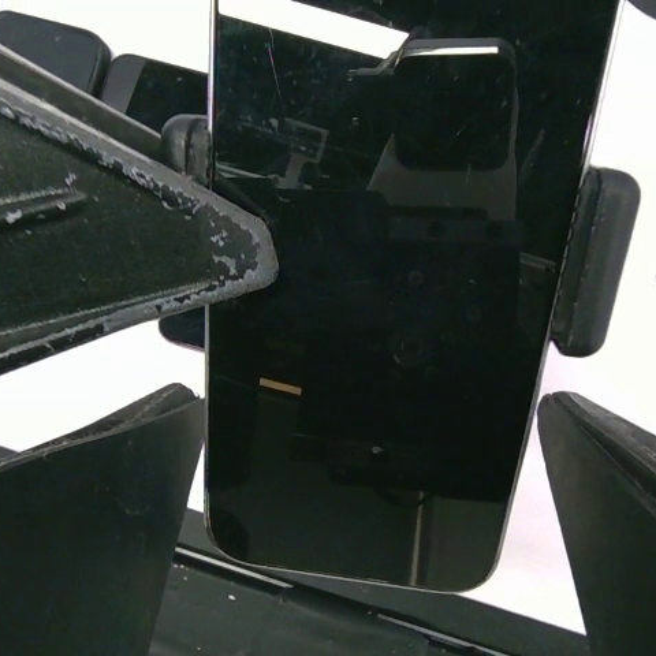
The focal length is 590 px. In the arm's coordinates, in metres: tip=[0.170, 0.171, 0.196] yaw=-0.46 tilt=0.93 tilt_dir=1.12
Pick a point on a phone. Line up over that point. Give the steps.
Phone: pixel (402, 156)
Where the gripper would land: (369, 398)
Offset right in the image ≈ 0.007 m
Offset up in the image ≈ 0.047 m
Image right, in the arm's axes = (cos(yaw), sin(yaw)) = (cos(-0.46), sin(-0.46)) = (0.896, -0.444)
Image up, in the arm's axes = (-sin(yaw), cos(yaw)) = (0.444, 0.896)
Move = offset right · image right + offset up · image up = 0.007 · (0.896, -0.444) + 0.047 · (0.444, 0.896) = (0.027, 0.039) m
Goal = tip + move = (0.170, 0.171) + (0.027, 0.039) = (0.197, 0.210) m
Distance to move = √(0.027² + 0.039²) = 0.047 m
Lined up already (within 0.02 m)? 0.047 ≥ 0.02, so no
